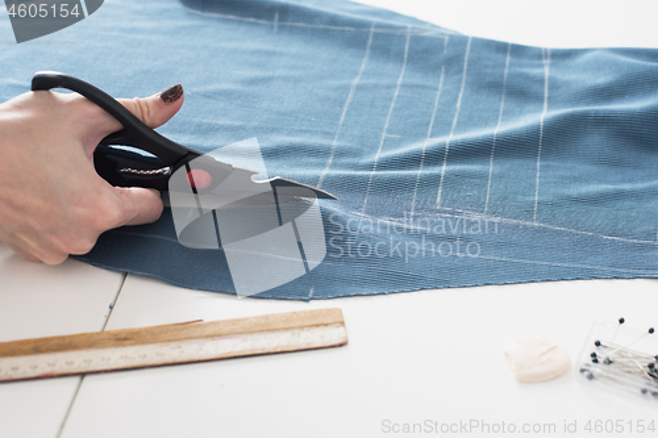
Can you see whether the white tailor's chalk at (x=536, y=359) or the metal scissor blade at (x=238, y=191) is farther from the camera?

The metal scissor blade.

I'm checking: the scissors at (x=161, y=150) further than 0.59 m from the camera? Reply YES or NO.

NO.

